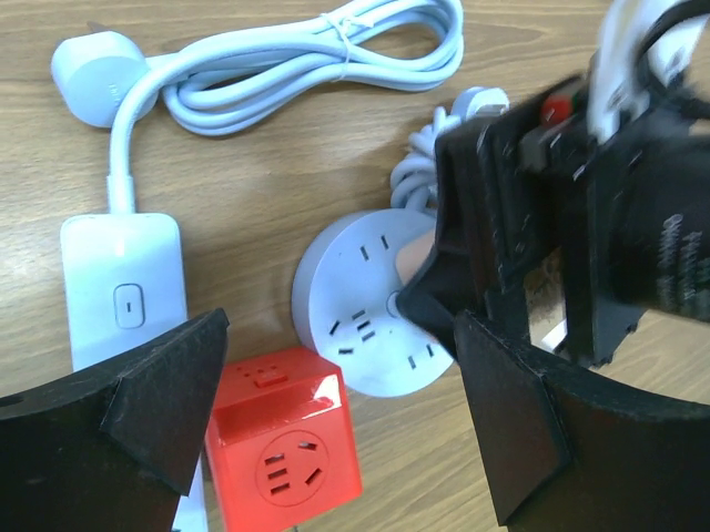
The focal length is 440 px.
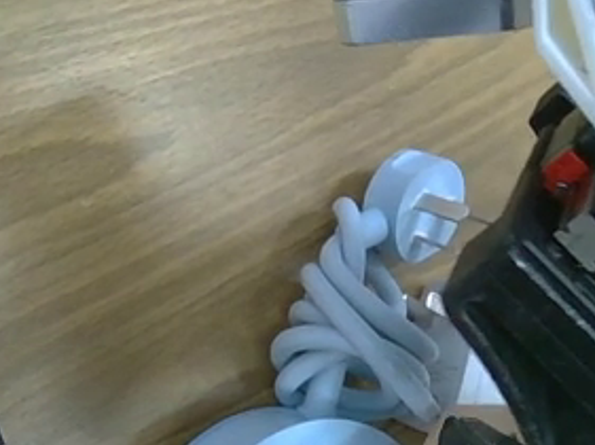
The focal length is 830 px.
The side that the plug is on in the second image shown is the right.
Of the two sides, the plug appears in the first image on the left.
